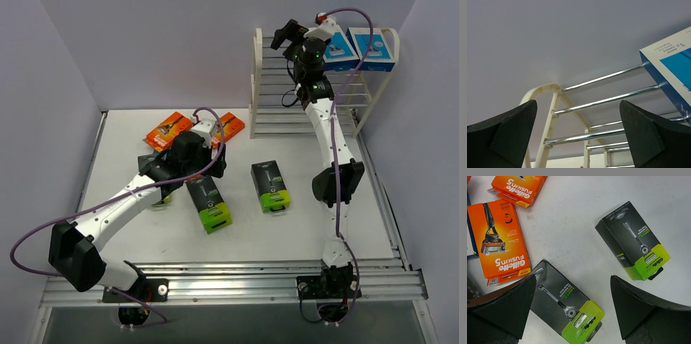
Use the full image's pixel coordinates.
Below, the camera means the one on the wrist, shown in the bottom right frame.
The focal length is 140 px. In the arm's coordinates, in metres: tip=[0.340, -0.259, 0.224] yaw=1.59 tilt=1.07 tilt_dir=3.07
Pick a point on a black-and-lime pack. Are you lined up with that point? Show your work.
Black-and-lime pack: pixel (566, 305)
Where the gripper would land if lowered straight down: (565, 281)
Error right in the image: about 0.005 m
Error up in the image: about -0.050 m
Image right, in the arm's axes = (cos(yaw), sin(yaw)) = (cos(1.59), sin(1.59)) = (-0.019, 1.000)
Image up, in the arm's axes = (-sin(yaw), cos(yaw)) = (-1.000, -0.019)
Move = error right * image right + error up * image up = 0.005 * (-0.019, 1.000) + (-0.050) * (-1.000, -0.019) = (0.050, 0.006) m
New position = tip + move = (0.340, -0.259) + (0.050, 0.006) = (0.390, -0.253) m
Distance to move = sqrt(0.050^2 + 0.006^2) = 0.050 m
Lined up (within 0.02 m)? 0.050 >= 0.02, so no
